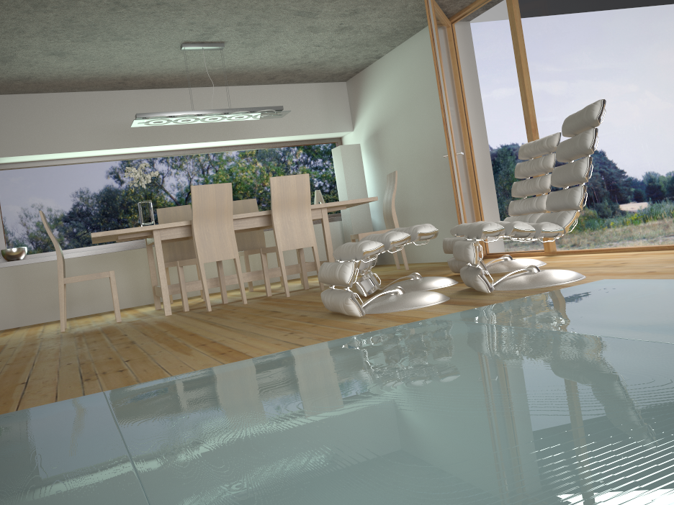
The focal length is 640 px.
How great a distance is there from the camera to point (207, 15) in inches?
210

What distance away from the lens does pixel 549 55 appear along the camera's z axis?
5202mm

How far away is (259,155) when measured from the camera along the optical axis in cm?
830

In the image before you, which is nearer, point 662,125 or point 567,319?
point 567,319

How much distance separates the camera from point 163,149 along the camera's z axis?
301 inches

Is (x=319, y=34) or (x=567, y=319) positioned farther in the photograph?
(x=319, y=34)

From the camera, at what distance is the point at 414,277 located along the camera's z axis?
446 cm

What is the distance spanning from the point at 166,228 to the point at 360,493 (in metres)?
4.52

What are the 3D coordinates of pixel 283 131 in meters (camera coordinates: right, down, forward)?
(-0.67, -1.52, 7.98)

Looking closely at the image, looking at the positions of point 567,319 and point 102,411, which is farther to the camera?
point 567,319

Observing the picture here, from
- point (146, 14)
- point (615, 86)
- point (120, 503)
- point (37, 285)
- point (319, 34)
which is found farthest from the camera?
point (37, 285)

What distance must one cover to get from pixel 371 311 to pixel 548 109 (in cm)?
288

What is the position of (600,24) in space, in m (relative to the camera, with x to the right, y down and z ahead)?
(1.98, -1.71, 4.69)

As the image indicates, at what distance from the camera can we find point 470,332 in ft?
8.02

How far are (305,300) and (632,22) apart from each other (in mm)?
3097

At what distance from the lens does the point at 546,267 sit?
457cm

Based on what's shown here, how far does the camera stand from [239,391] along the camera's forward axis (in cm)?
204

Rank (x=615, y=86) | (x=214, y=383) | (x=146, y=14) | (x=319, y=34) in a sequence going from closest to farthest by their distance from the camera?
1. (x=214, y=383)
2. (x=615, y=86)
3. (x=146, y=14)
4. (x=319, y=34)

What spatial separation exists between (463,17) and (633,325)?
15.9 ft

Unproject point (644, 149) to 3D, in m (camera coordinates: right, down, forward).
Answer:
(2.21, -0.74, 4.52)

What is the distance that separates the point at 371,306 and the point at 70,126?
16.3 feet

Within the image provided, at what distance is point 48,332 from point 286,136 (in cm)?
376

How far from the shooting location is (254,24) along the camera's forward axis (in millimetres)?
5698
